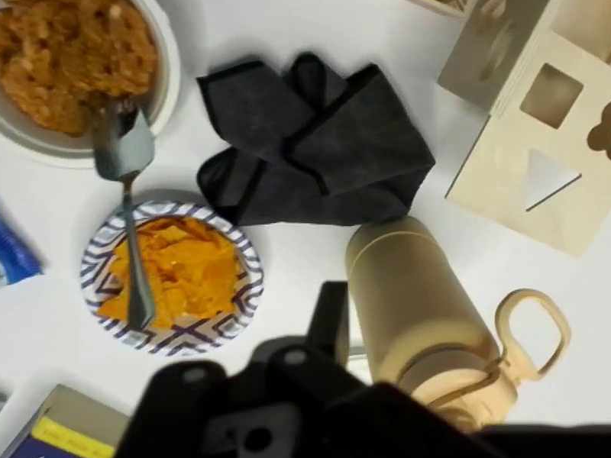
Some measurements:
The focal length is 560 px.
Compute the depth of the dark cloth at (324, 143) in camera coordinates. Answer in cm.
46.6 centimeters
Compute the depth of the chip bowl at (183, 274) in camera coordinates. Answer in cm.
51.0 centimeters
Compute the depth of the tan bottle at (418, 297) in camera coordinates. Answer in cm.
40.1 centimeters
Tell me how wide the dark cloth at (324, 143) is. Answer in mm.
171 millimeters
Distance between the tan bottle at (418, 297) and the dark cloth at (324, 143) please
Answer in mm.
156 millimeters
